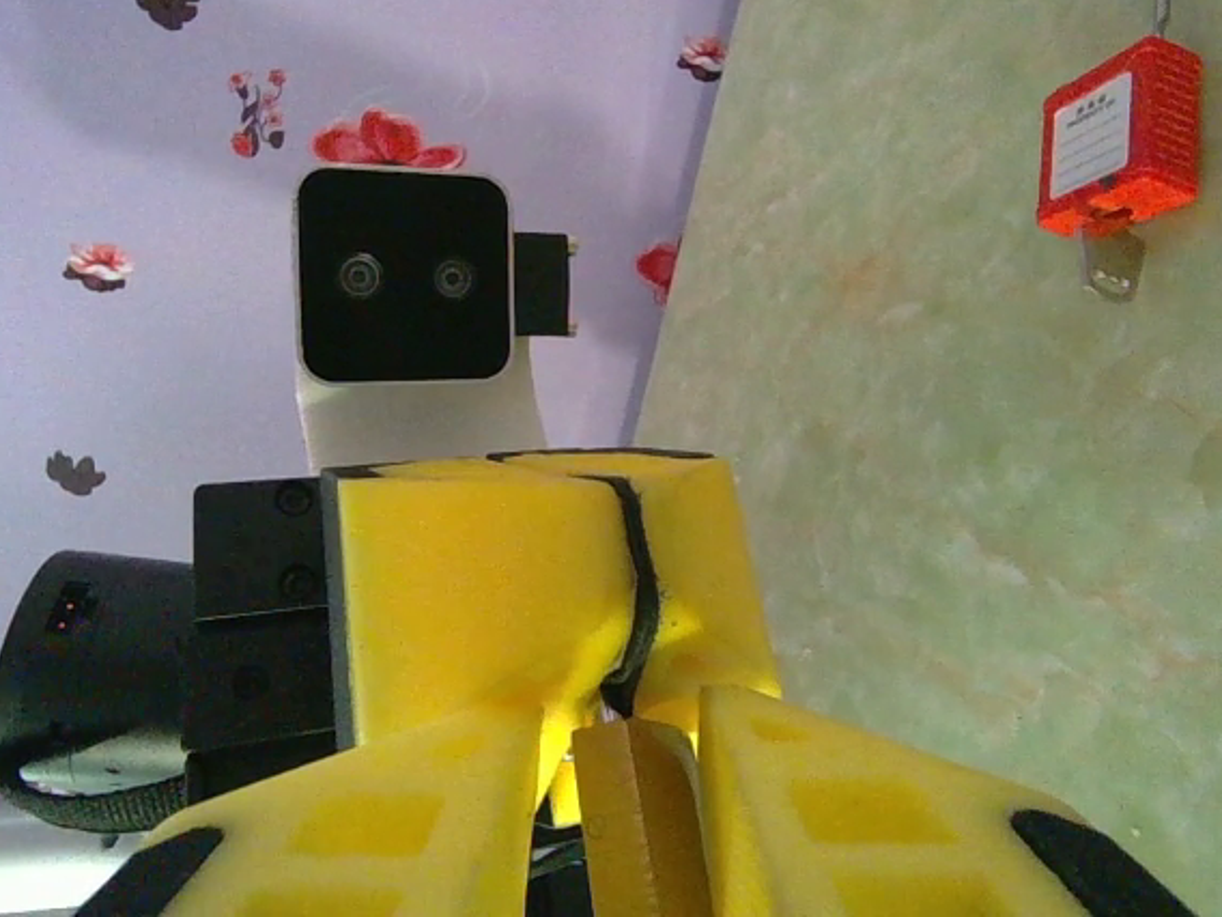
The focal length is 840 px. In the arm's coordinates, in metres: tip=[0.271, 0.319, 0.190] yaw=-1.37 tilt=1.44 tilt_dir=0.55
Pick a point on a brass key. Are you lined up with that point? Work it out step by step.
Brass key: pixel (642, 814)
Where the gripper would land, going straight down: (613, 730)
Error right in the picture ≈ 0.010 m
Error up in the picture ≈ -0.012 m
Picture right, in the arm's axes = (cos(yaw), sin(yaw)) = (cos(-1.37), sin(-1.37)) = (0.199, -0.980)
Picture up, in the arm's axes = (-sin(yaw), cos(yaw)) = (0.980, 0.199)
Move = error right × picture right + error up × picture up = 0.010 × (0.199, -0.980) + (-0.012) × (0.980, 0.199) = (-0.010, -0.012) m
Goal = tip + move = (0.271, 0.319) + (-0.010, -0.012) = (0.261, 0.307) m
Length of the move = √((-0.010)² + (-0.012)²) = 0.016 m
Lined up (within 0.02 m)? 0.016 < 0.02, so yes
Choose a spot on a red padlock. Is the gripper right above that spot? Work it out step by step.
Red padlock: pixel (1124, 138)
Where the gripper would land, going straight down: (613, 730)
Error right in the picture ≈ 0.026 m
Error up in the picture ≈ 0.175 m
Picture right, in the arm's axes = (cos(yaw), sin(yaw)) = (cos(-1.37), sin(-1.37)) = (0.199, -0.980)
Picture up, in the arm's axes = (-sin(yaw), cos(yaw)) = (0.980, 0.199)
Move = error right × picture right + error up × picture up = 0.026 × (0.199, -0.980) + 0.175 × (0.980, 0.199) = (0.177, 0.009) m
Goal = tip + move = (0.271, 0.319) + (0.177, 0.009) = (0.448, 0.328) m
Length of the move = √(0.177² + 0.009²) = 0.177 m
Lined up (within 0.02 m)? 0.177 ≥ 0.02, so no
